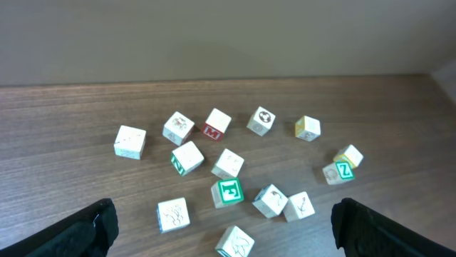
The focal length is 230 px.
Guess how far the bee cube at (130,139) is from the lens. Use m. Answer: Close to 0.285 meters.
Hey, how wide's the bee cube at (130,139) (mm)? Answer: 33 millimeters or so.
